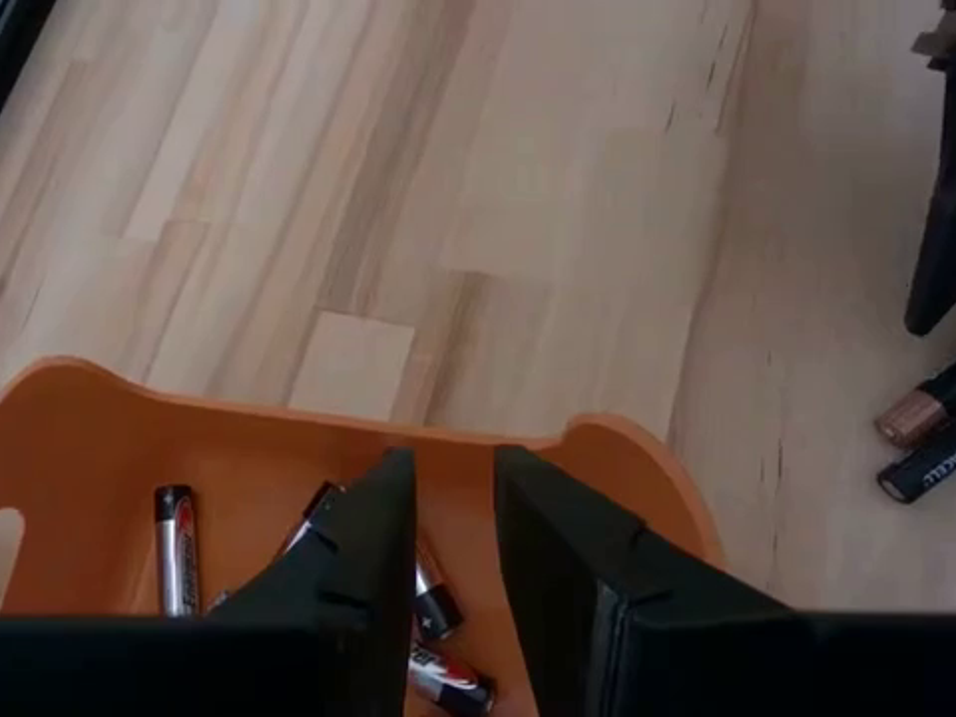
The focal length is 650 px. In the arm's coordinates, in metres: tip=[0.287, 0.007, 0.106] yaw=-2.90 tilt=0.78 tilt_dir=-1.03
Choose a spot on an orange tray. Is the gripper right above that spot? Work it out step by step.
Orange tray: pixel (88, 439)
Where the gripper would land: (516, 549)
Gap right in the picture ~ -0.132 m
Gap up in the picture ~ 0.034 m
Picture right, in the arm's axes = (cos(yaw), sin(yaw)) = (cos(-2.90), sin(-2.90)) = (-0.971, -0.239)
Picture up, in the arm's axes = (-sin(yaw), cos(yaw)) = (0.239, -0.971)
Move = gap right * picture right + gap up * picture up = -0.132 * (-0.971, -0.239) + 0.034 * (0.239, -0.971) = (0.136, -0.001) m
Goal = tip + move = (0.287, 0.007) + (0.136, -0.001) = (0.423, 0.006) m
Distance to move = sqrt(0.136**2 + (-0.001)**2) = 0.136 m
Lined up (within 0.02 m)? 0.136 >= 0.02, so no
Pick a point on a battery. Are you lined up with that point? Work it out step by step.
Battery: pixel (176, 516)
Where the gripper would land: (516, 549)
Gap right in the picture ~ -0.120 m
Gap up in the picture ~ 0.014 m
Picture right, in the arm's axes = (cos(yaw), sin(yaw)) = (cos(-2.90), sin(-2.90)) = (-0.971, -0.239)
Picture up, in the arm's axes = (-sin(yaw), cos(yaw)) = (0.239, -0.971)
Move = gap right * picture right + gap up * picture up = -0.120 * (-0.971, -0.239) + 0.014 * (0.239, -0.971) = (0.120, 0.015) m
Goal = tip + move = (0.287, 0.007) + (0.120, 0.015) = (0.407, 0.022) m
Distance to move = sqrt(0.120**2 + 0.015**2) = 0.121 m
Lined up (within 0.02 m)? 0.121 >= 0.02, so no
